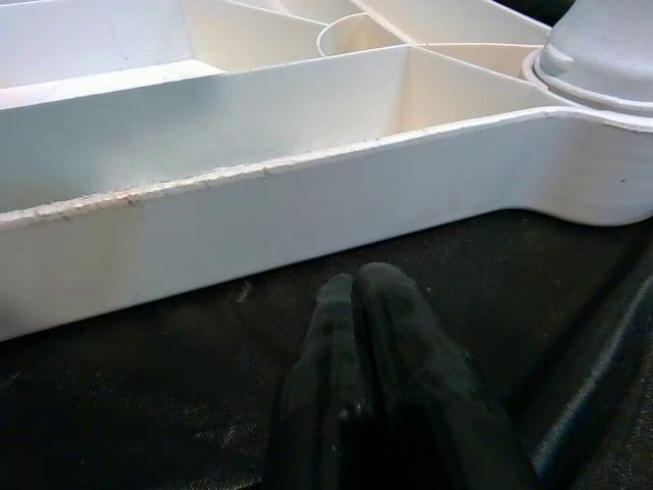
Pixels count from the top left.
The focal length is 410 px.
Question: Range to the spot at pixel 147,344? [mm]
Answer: 124

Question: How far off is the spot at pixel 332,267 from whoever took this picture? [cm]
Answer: 14.1

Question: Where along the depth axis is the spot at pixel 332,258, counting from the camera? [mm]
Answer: 144

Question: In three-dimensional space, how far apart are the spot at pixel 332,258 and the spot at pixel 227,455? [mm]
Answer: 69

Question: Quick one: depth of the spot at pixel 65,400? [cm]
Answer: 11.3

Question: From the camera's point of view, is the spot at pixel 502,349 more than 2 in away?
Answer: yes

